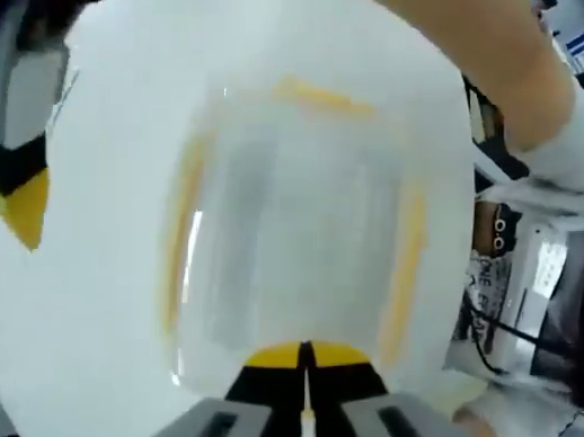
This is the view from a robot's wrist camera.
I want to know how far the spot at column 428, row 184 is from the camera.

216 millimetres

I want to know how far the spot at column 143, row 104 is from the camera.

196 millimetres

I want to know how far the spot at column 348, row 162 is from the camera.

209 millimetres

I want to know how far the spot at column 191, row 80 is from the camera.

203 millimetres

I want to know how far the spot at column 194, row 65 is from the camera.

205 millimetres

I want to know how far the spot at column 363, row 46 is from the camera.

225 millimetres

